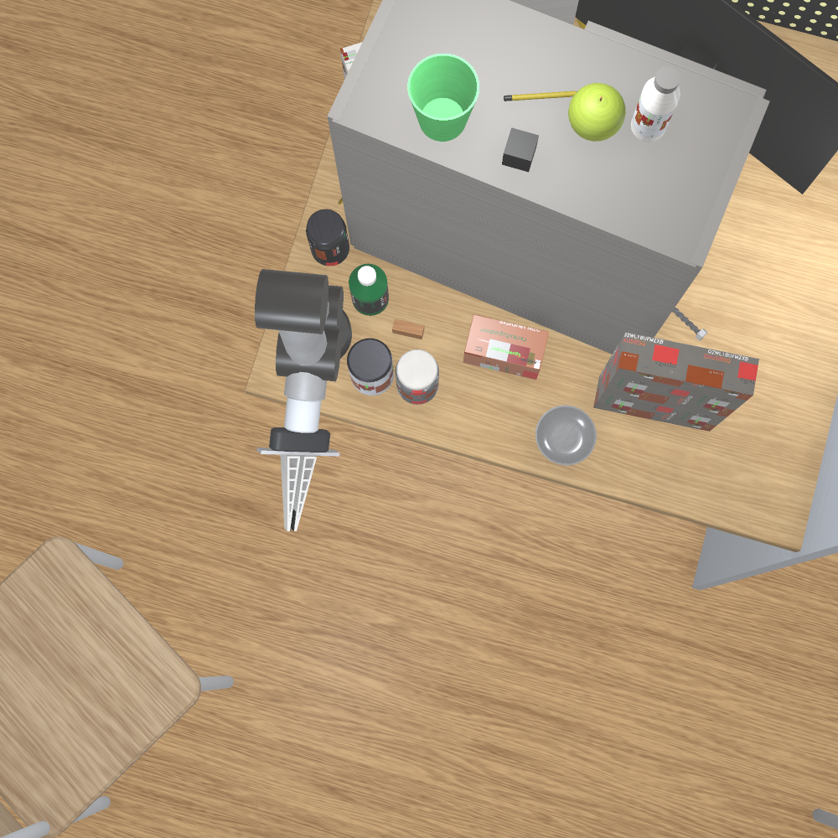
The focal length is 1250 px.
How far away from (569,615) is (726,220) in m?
1.090

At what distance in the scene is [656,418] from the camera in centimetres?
209.4

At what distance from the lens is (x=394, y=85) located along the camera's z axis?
167.3 cm

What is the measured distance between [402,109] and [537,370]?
56.2 cm

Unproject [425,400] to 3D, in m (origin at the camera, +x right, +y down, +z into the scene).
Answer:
(0.011, -0.030, 2.096)

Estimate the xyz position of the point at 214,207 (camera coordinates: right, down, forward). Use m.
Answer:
(-0.508, -0.524, 3.091)

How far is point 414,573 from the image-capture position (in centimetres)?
291.3

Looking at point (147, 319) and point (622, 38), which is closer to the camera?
point (622, 38)

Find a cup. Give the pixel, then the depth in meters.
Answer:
(442, 95), 1.658 meters

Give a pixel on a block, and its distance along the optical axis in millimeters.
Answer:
(519, 149), 1614 millimeters

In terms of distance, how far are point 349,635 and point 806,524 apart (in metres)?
1.190

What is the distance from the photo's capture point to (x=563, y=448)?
6.883ft

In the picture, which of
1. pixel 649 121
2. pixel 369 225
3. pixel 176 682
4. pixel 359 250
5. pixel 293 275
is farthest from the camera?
pixel 176 682

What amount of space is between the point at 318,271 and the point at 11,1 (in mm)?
1582

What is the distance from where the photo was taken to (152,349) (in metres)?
3.021

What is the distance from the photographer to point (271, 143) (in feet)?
10.243

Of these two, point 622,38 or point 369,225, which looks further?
point 369,225

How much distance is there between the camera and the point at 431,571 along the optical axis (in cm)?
291.3

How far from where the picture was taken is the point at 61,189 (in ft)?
10.178
